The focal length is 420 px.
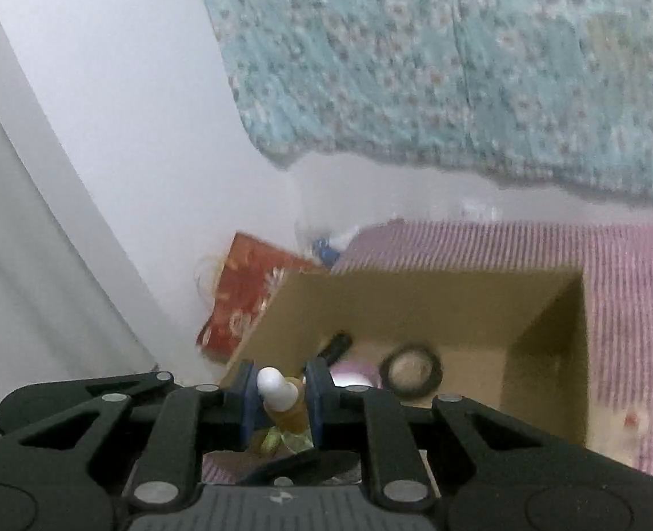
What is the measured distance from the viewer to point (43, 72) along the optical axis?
2.081 feet

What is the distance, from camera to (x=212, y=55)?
1.02 m

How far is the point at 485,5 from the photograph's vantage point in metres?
0.71

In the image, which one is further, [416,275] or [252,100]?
[252,100]

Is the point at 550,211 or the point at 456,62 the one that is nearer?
the point at 456,62

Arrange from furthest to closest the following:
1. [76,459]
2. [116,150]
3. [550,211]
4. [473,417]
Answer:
[550,211]
[116,150]
[473,417]
[76,459]

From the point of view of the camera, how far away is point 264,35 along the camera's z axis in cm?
98.8

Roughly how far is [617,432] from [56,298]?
1.24 meters

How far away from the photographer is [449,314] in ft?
1.32

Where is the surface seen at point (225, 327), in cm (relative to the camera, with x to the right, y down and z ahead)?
(-20.8, 13.0, 86.6)

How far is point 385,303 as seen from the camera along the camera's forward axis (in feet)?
1.40

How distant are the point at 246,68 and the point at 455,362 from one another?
97.9cm

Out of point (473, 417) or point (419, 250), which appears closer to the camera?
point (473, 417)

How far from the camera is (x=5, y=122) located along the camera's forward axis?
2.469ft

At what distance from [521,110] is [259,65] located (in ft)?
2.23

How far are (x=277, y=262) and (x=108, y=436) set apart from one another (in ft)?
3.25

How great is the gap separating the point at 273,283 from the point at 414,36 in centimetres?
65.2

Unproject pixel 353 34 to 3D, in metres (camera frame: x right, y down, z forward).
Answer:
(0.073, -0.532, 0.885)

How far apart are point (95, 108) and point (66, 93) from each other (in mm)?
76

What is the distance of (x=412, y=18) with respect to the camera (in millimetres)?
803

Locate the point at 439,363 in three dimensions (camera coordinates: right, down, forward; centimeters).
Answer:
(11.2, 9.5, 40.2)

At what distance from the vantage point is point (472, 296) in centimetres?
37.7

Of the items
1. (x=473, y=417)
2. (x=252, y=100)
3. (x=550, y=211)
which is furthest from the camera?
(x=252, y=100)
